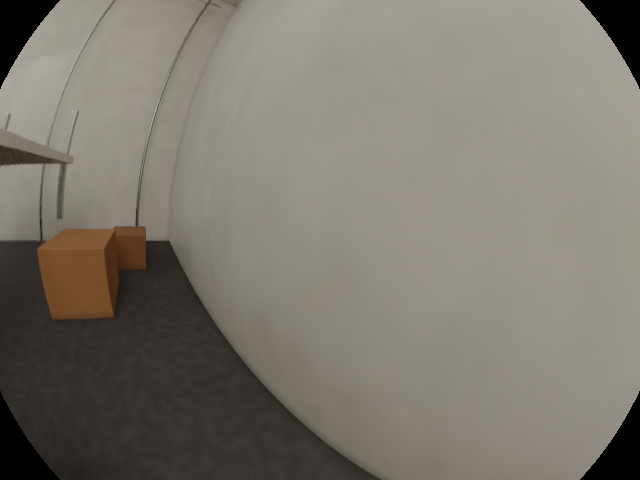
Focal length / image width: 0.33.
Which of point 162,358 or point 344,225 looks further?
point 162,358

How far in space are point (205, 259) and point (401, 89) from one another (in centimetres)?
103.0

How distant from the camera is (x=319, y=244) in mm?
422

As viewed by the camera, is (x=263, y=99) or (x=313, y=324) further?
(x=263, y=99)

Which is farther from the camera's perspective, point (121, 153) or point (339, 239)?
point (121, 153)

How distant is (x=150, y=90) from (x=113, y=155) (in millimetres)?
803

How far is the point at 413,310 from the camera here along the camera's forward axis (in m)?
0.290

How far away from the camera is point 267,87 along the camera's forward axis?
0.589m

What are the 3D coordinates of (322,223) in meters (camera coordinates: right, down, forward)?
(0.005, -0.032, 0.417)

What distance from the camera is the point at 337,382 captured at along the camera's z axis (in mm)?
386

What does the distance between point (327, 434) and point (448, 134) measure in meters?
0.713

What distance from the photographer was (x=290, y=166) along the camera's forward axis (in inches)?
19.17

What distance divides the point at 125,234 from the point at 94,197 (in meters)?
1.054

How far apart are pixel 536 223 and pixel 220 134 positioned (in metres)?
1.140

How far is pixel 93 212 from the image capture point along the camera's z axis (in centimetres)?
128.8

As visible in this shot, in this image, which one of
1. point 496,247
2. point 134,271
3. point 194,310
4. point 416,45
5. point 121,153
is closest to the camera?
point 496,247

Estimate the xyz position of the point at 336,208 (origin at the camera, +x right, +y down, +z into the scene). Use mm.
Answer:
(31, -59, 393)

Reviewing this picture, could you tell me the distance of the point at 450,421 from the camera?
0.217 metres

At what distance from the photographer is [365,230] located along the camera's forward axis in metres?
0.351

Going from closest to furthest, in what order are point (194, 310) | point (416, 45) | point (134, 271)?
point (416, 45), point (194, 310), point (134, 271)

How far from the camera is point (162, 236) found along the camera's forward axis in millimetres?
1963

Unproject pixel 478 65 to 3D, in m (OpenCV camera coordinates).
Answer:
(0.251, -0.277, 0.188)

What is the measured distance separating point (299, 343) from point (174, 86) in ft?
9.014
